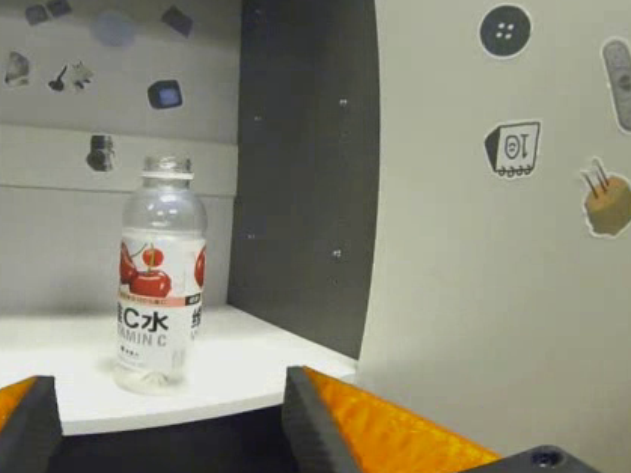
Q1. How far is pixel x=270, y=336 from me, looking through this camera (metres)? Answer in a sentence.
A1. Along the camera's viewing axis, pixel x=270, y=336 is 0.497 m out.

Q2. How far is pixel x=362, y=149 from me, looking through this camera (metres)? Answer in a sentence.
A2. Along the camera's viewing axis, pixel x=362, y=149 is 0.434 m out.

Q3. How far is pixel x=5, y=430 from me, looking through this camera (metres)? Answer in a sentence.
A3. Along the camera's viewing axis, pixel x=5, y=430 is 0.102 m out.

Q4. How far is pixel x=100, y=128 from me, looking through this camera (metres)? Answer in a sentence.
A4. Along the camera's viewing axis, pixel x=100, y=128 is 0.499 m out.

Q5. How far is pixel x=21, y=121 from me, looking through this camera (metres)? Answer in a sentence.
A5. Along the camera's viewing axis, pixel x=21, y=121 is 0.440 m out.

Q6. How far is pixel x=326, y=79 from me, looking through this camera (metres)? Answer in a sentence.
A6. Along the camera's viewing axis, pixel x=326, y=79 is 0.472 m out.

